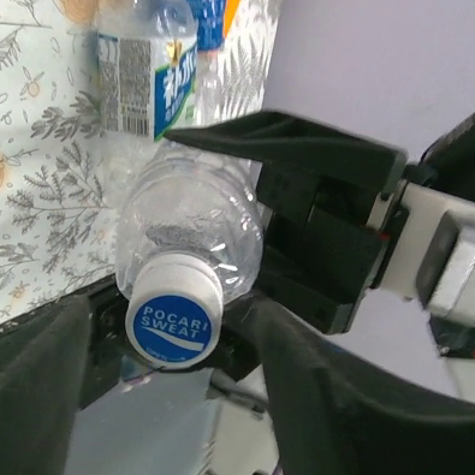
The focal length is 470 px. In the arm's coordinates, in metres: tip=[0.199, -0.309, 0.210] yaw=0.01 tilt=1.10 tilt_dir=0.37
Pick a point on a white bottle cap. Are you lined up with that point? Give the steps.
White bottle cap: at (177, 302)
Where the gripper would land if lowered vertically: (172, 310)
Offset right in the picture: about -0.004 m
Offset up in the picture: about 0.007 m
Picture right, in the arm's axes = (cos(yaw), sin(yaw)) = (cos(0.01), sin(0.01)) = (1.000, 0.010)
Picture up, in the arm's axes = (-sin(yaw), cos(yaw)) = (-0.010, 1.000)
Move = offset right * picture right + offset up * picture up = -0.004 * (1.000, 0.010) + 0.007 * (-0.010, 1.000) = (-0.004, 0.007) m
Goal = tip + move = (0.199, -0.309) + (-0.004, 0.007) = (0.195, -0.302) m
Distance to move = sqrt((-0.004)^2 + 0.007^2) = 0.008 m
Lined up (within 0.02 m)? 0.008 < 0.02, so yes
